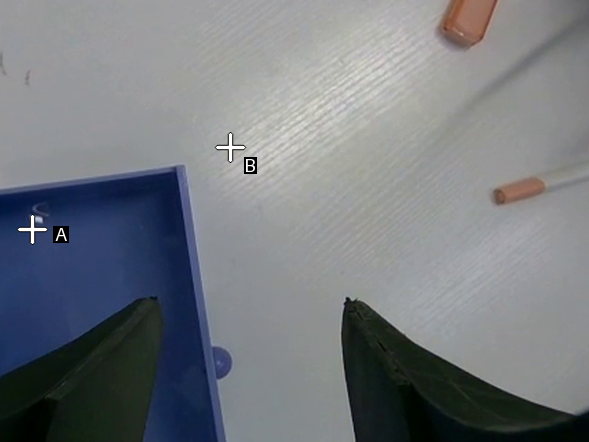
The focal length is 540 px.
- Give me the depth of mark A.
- 31.6 centimetres.
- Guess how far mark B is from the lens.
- 34.3 centimetres.
